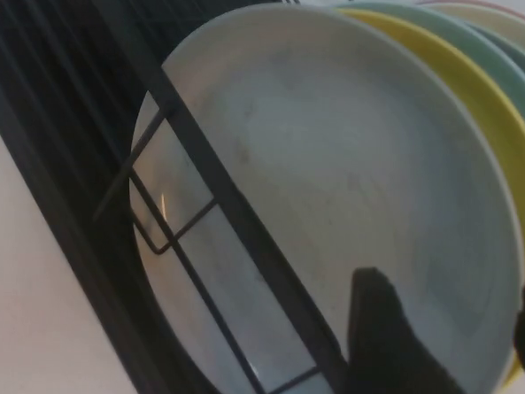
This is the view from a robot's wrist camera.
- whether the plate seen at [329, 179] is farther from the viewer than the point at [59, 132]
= no
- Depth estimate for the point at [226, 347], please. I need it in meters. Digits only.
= 0.261
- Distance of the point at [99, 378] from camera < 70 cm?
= yes
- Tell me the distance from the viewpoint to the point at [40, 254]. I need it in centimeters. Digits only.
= 28.5
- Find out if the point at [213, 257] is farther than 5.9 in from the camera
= yes
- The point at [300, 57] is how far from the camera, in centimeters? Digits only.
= 20.8
